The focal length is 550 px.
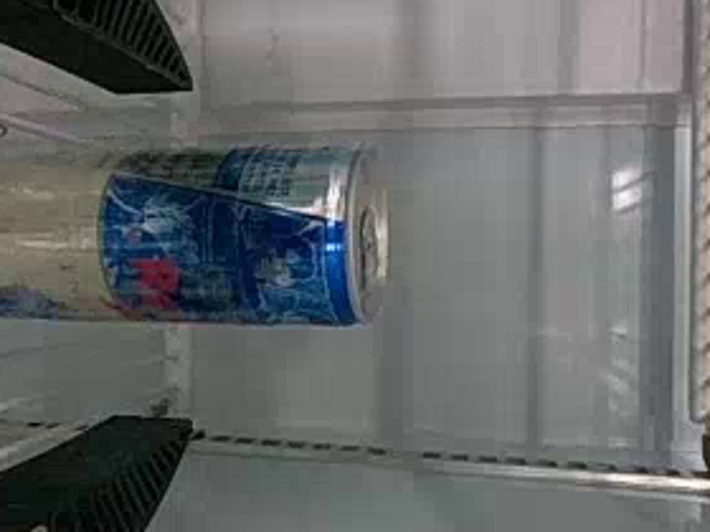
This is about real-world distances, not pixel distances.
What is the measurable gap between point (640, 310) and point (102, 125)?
30.7cm

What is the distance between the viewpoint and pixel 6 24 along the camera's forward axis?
12.6cm

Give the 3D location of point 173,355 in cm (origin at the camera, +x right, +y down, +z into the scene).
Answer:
(-10.2, 5.1, 31.9)

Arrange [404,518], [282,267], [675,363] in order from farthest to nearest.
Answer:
[675,363] > [404,518] > [282,267]

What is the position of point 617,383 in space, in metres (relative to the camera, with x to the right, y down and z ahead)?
(0.141, 0.064, 0.288)

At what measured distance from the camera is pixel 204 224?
0.472 feet

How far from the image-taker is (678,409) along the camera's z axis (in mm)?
279

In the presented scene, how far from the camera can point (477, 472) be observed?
0.265 meters

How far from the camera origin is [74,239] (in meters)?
0.151

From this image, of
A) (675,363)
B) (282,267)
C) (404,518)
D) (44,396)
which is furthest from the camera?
(44,396)

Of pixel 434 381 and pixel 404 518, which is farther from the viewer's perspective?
pixel 434 381

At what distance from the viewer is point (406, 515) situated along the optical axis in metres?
0.223

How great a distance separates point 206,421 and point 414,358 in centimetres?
12.7

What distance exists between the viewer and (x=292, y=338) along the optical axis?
1.056 ft

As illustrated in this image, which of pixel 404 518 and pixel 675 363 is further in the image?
pixel 675 363

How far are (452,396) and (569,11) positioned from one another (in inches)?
8.56

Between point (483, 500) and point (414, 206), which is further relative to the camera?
point (414, 206)

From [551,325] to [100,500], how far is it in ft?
0.771

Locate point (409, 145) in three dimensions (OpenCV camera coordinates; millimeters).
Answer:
(31, -68, 308)

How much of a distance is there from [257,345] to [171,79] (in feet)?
0.622

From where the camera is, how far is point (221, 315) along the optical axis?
15.5cm

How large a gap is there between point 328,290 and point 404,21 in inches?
8.53

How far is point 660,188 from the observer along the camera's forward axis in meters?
0.283
